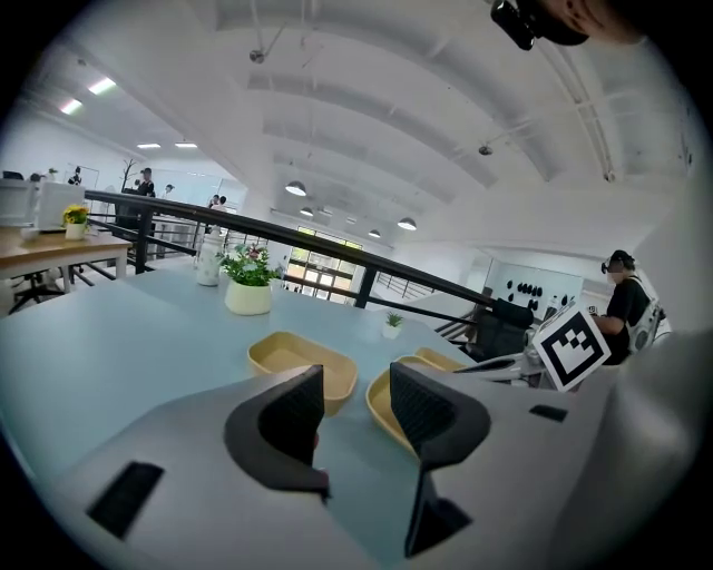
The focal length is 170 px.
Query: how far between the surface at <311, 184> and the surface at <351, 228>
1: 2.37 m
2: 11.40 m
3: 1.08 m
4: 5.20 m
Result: 1
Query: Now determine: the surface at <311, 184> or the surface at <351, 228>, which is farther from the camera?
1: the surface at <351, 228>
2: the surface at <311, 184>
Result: 1
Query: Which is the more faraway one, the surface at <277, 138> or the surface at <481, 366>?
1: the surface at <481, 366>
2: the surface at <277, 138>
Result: 2
